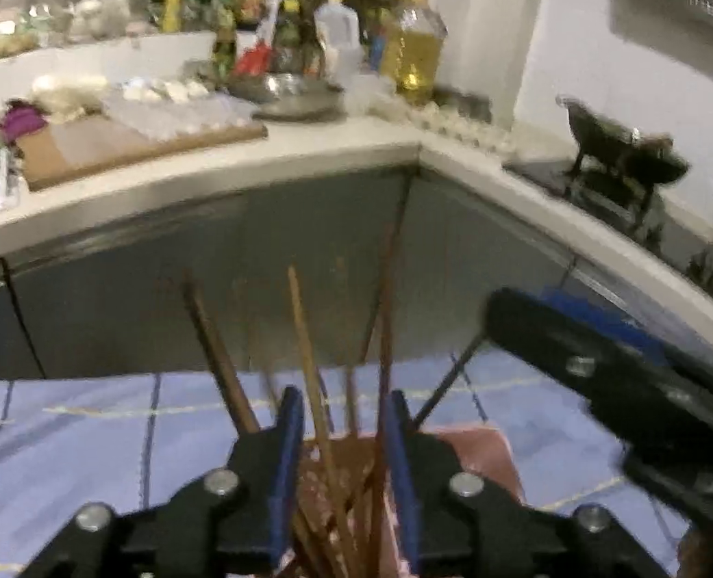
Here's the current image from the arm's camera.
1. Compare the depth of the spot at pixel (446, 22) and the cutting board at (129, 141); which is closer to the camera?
cutting board at (129, 141)
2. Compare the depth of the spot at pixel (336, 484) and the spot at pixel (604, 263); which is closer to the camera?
spot at pixel (336, 484)
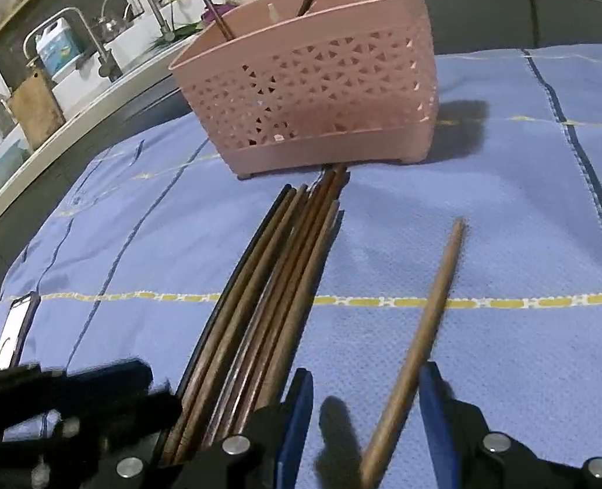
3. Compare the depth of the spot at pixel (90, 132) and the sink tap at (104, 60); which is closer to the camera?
spot at pixel (90, 132)
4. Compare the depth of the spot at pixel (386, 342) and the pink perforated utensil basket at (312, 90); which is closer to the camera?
spot at pixel (386, 342)
